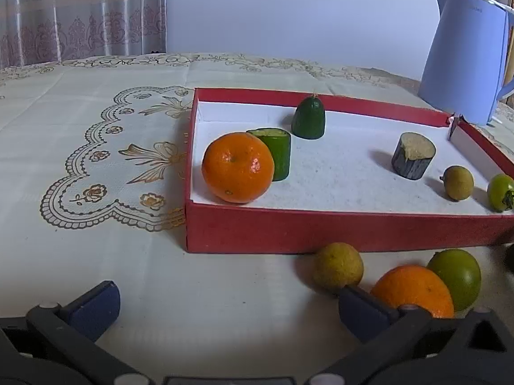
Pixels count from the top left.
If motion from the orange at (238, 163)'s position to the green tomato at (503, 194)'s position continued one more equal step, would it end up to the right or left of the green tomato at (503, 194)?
right
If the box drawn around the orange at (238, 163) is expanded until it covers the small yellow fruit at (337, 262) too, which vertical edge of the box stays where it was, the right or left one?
left
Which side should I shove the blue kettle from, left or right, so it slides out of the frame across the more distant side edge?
right
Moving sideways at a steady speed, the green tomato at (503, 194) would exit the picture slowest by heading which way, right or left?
left
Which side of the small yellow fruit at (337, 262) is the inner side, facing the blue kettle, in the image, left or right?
right
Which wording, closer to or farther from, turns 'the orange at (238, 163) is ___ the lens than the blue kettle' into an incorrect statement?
farther from
